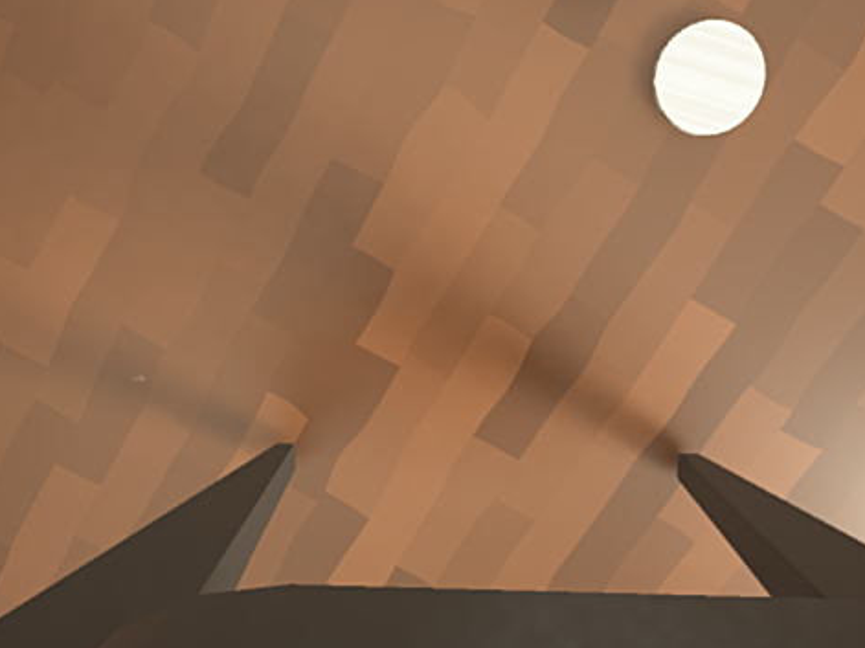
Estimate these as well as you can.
To center the coin @ <707, 78> on the gripper's axis, what sideways and vertical motion is required in mm? Leave out the unit. Use signs: + is left and up.
Answer: (-36, 70)
Please report the distance between the lens and the coin @ <707, 78>. (in mm) Leave out the unit.
Answer: 105
